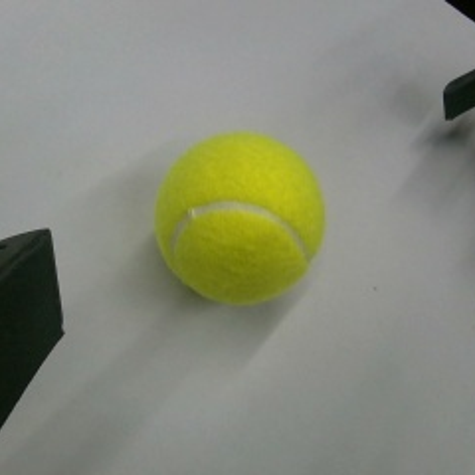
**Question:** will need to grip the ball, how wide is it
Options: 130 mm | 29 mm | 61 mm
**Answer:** 61 mm

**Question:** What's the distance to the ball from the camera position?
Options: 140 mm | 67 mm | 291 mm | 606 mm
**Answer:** 140 mm

